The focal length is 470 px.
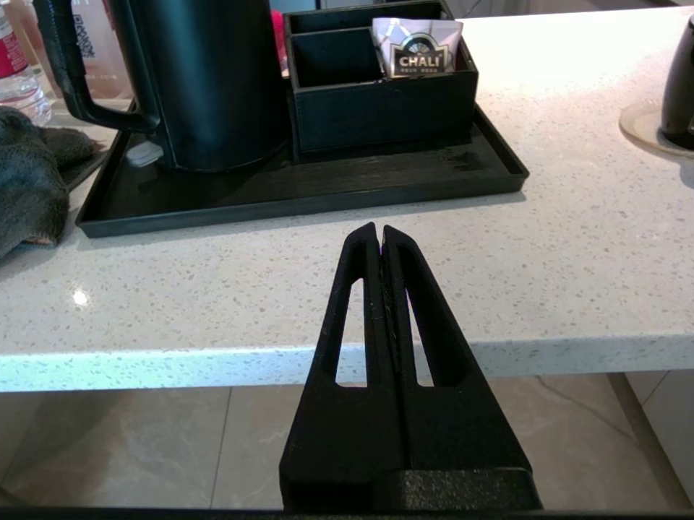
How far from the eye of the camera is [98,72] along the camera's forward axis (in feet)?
1.883

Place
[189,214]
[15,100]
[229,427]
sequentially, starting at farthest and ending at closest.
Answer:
[229,427] > [15,100] > [189,214]

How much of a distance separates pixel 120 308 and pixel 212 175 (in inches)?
6.08

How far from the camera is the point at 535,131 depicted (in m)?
0.457

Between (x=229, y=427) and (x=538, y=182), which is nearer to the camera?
(x=538, y=182)

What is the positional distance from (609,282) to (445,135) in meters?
0.205

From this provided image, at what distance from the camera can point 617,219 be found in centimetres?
35.9

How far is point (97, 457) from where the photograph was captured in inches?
41.92

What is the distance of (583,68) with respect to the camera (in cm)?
55.6

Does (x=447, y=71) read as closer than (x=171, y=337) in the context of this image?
No

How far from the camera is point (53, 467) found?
105.3 centimetres

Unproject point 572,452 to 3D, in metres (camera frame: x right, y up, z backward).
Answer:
(0.498, -0.427, -1.036)

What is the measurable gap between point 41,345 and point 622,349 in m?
0.362

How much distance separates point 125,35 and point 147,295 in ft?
0.645

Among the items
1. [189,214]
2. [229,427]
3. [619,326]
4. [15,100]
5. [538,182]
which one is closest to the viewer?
[619,326]

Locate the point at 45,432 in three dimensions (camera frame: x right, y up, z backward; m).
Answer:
(-0.733, -0.421, -1.110)

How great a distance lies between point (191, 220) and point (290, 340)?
14.1 centimetres

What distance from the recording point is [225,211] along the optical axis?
0.363 meters

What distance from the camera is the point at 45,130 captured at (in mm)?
425

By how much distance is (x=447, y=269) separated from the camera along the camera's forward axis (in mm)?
328

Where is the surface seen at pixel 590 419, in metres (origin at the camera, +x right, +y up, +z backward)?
(0.559, -0.368, -1.084)

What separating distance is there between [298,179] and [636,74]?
1.376 ft
